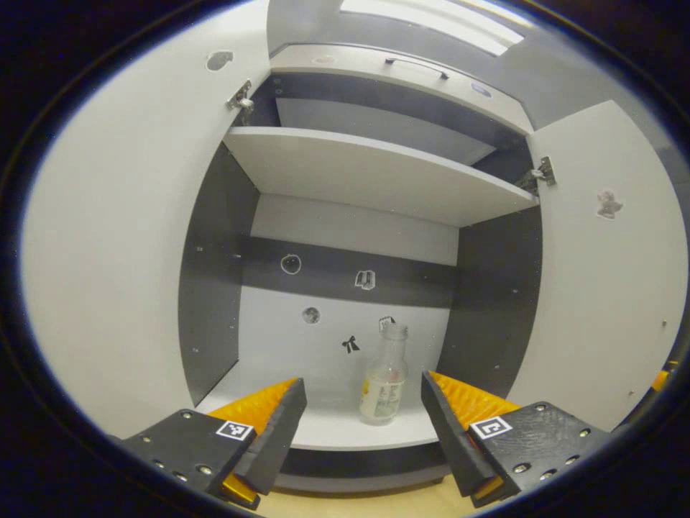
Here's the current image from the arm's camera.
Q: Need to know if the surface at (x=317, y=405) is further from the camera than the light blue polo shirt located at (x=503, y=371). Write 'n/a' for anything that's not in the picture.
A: n/a
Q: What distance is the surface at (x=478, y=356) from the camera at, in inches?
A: 14.9 inches
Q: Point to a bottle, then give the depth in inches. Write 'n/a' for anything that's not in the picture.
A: (x=384, y=380), 11.5 inches
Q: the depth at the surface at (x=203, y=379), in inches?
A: 10.8 inches
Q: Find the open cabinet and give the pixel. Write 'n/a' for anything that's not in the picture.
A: (x=356, y=237)
